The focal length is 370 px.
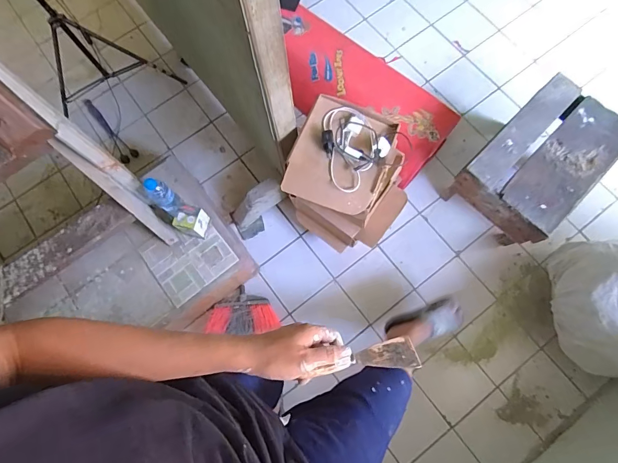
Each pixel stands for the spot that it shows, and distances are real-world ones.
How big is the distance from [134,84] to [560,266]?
1.882 meters

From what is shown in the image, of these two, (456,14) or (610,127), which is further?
(456,14)

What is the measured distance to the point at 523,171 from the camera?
119.7 cm

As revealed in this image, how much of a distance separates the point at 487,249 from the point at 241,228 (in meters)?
0.976

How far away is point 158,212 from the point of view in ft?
3.990

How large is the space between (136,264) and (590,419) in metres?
1.601

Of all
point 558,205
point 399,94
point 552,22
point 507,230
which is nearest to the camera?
point 558,205

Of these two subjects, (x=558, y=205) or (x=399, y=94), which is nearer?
(x=558, y=205)

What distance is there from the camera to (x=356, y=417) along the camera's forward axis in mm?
618

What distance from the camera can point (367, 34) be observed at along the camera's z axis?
178.0 cm

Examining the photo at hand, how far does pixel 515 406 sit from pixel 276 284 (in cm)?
95.3

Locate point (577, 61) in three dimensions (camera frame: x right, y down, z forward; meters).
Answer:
(1.205, -0.764, 1.651)

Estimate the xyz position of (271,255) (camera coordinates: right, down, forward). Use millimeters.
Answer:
(-152, 95, 1474)

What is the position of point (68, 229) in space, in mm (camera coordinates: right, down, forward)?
(-735, -6, 1122)

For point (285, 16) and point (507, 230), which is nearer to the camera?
point (507, 230)

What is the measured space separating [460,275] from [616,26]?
139.6 cm

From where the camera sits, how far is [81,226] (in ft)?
3.681

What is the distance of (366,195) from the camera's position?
39.74 inches

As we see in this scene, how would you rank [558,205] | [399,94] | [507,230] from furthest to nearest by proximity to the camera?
1. [399,94]
2. [507,230]
3. [558,205]

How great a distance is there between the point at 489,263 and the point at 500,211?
0.295m

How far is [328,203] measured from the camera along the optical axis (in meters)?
1.020

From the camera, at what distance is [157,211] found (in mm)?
1214

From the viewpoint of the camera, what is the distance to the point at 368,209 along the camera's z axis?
1.100 meters
